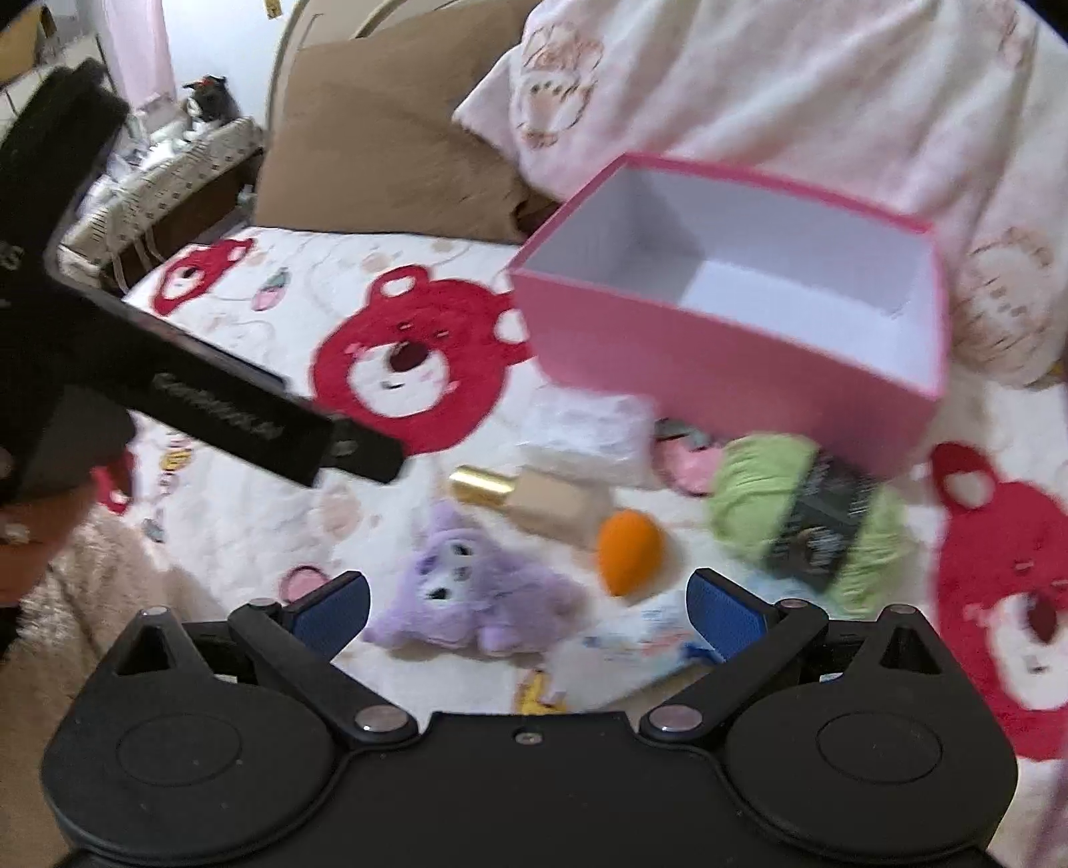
To push the purple plush away from the orange sponge, which side of the purple plush does my hand go on, right or left, from the camera's view?
(A) left
(B) right
(B)
The arm sets a ruler down so it separates the blue wipes pack from the purple plush. Which side of the ruler is the blue wipes pack on in the image, left or right?
(A) left
(B) right
(B)
